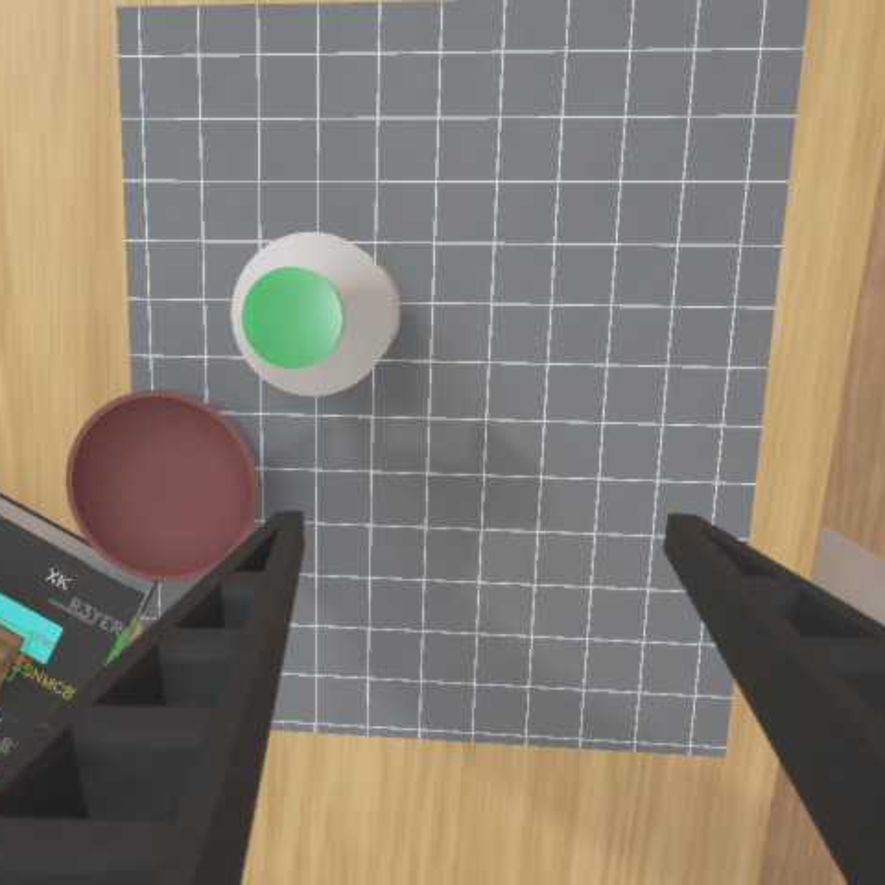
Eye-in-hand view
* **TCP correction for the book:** 199 millimeters to the left, 143 millimeters down
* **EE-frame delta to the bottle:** 39 millimeters to the left, 12 millimeters up, 110 millimeters forward
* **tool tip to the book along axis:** 201 millimeters
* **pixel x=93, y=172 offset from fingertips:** 155 millimeters to the left, 45 millimeters up, 258 millimeters forward
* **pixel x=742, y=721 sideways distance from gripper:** 159 millimeters to the right
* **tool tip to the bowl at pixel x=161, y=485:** 276 millimeters
